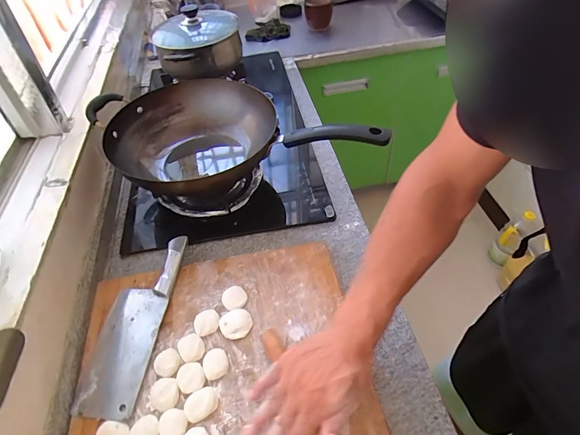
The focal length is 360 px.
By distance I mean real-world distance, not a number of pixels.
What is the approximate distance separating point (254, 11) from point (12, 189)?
3.302 feet

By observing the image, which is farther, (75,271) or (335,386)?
(75,271)

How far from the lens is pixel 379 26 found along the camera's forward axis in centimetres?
138.2

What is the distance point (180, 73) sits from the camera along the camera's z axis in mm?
888

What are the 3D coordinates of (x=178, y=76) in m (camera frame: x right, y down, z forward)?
(-0.289, -0.364, 0.921)

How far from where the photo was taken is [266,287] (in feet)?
1.917

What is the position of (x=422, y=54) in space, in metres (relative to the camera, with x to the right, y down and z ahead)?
(0.460, -0.568, 1.269)

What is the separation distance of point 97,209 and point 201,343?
36.0 cm

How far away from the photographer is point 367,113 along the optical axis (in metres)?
1.378

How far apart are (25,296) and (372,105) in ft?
4.025

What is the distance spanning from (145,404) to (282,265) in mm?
275

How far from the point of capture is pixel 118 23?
115.1 centimetres

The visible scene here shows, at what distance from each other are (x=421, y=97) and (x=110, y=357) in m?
1.329

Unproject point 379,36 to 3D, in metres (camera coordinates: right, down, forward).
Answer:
(0.341, -0.697, 1.392)

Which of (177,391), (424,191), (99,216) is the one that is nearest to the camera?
(424,191)

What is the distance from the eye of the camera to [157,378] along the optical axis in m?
0.495

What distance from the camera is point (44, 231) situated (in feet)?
1.710

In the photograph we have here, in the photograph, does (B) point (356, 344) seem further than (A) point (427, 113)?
No

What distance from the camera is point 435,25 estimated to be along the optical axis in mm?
1222

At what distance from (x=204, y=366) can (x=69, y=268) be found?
28.5 centimetres

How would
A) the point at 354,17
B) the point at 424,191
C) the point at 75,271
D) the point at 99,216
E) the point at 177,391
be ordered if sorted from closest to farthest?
the point at 424,191 < the point at 177,391 < the point at 75,271 < the point at 99,216 < the point at 354,17

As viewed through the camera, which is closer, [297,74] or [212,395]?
[212,395]

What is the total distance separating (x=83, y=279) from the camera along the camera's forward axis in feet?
1.917
